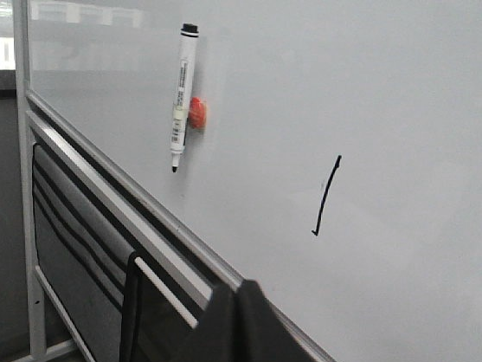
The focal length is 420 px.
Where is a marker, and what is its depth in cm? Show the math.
Position in the image: (189, 32)
Edges: (175, 171), (190, 24)
Apparent span = √((190 − 175)² + (171 − 24)²) = 148 px
Actual span ≈ 13.5 cm
Distance from the camera = focal length × actual span / apparent span = 420 × 13.5 / 148 = 38.3 cm
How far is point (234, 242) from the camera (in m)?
0.397
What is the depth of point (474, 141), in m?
0.227
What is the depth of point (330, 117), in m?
0.292
